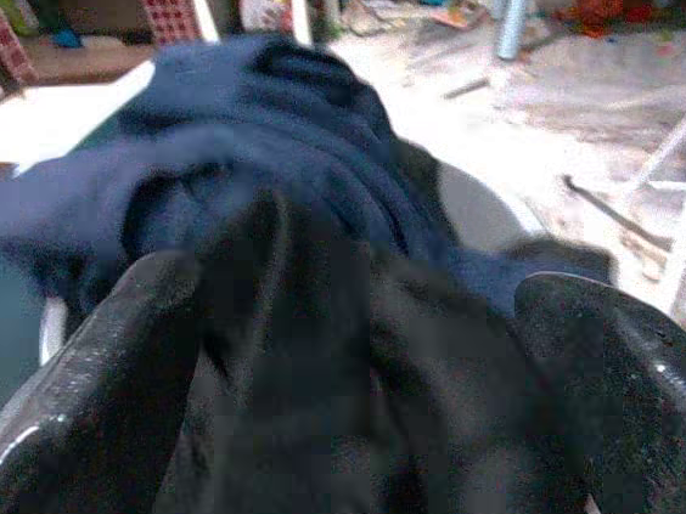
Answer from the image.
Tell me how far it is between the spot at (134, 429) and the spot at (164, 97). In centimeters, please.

23.3

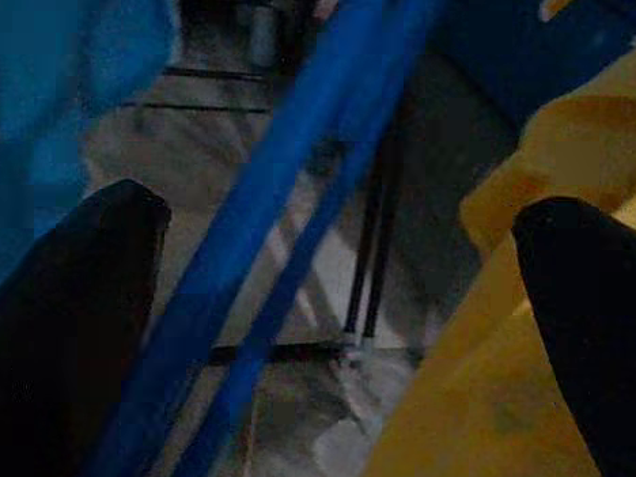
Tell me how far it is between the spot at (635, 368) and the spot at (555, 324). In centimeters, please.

2.0

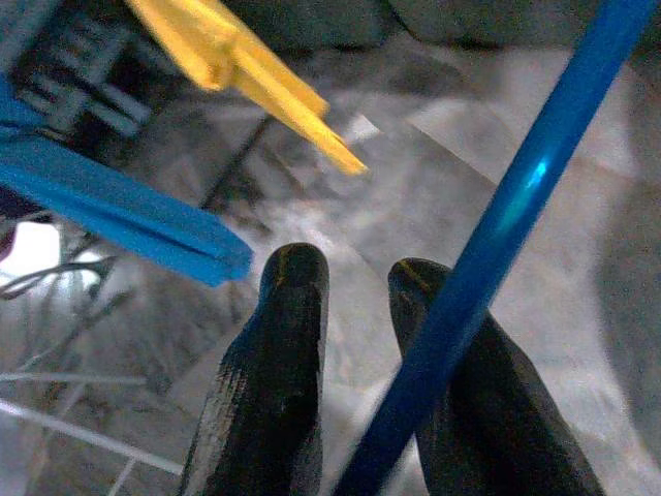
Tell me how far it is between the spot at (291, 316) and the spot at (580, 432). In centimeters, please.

68.8

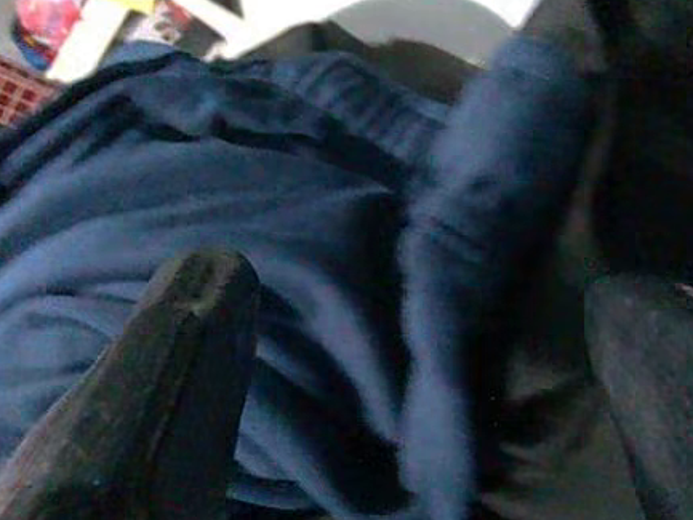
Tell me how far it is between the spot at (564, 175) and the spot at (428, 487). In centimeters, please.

6.7

